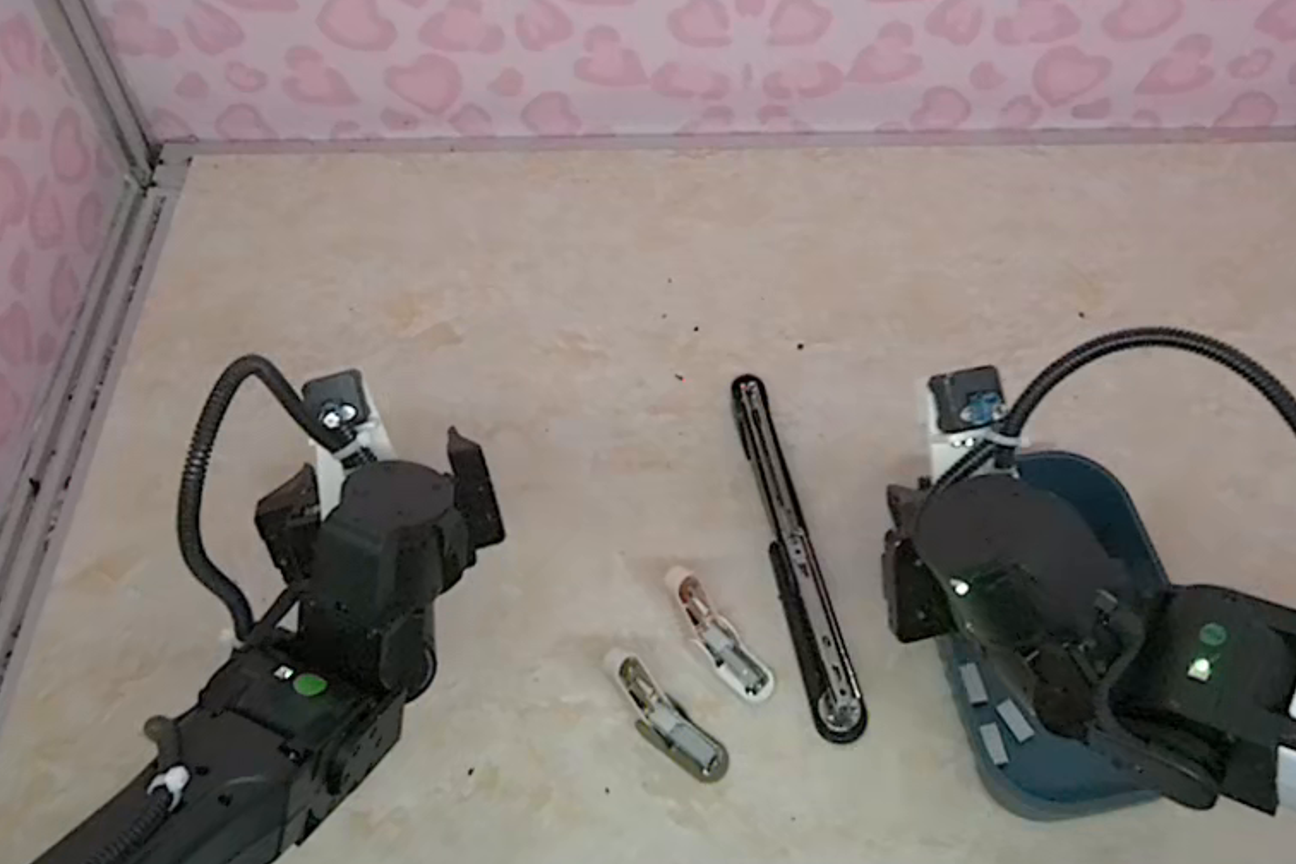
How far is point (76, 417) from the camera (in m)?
1.07
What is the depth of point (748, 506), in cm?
99.0
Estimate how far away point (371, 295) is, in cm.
112.8
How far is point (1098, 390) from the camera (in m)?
1.06
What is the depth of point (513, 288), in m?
1.13
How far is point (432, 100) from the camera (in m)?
1.24
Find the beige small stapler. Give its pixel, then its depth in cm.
(654, 710), 86.5 cm
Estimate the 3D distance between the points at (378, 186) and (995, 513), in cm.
79.7
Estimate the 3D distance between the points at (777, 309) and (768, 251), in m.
0.07
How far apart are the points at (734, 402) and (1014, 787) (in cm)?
35.4
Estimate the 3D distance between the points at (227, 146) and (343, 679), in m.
0.77
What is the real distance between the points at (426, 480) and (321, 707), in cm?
12.0
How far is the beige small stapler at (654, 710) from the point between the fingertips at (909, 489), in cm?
24.3
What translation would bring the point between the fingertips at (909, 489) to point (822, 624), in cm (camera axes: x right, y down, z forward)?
-4.1, 11.6, 11.4
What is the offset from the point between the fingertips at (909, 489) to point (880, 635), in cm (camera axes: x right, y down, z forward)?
0.3, 13.0, 13.7
